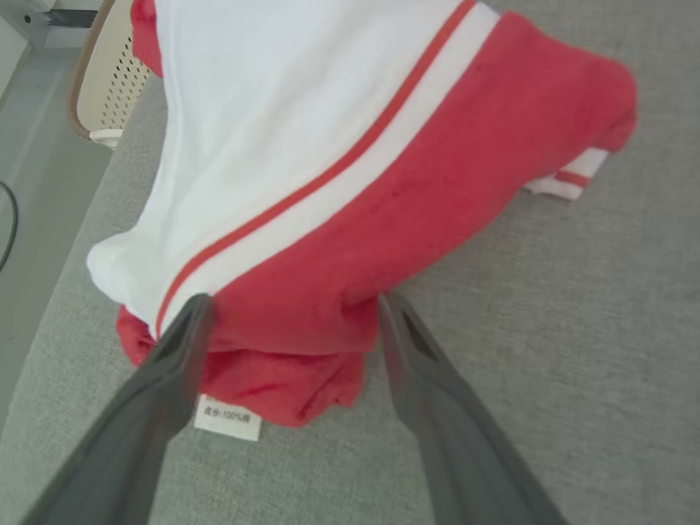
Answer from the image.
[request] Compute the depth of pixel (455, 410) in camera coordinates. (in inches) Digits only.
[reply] 2.9
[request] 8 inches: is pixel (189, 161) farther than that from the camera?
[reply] no
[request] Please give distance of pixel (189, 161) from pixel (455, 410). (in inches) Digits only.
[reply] 4.2
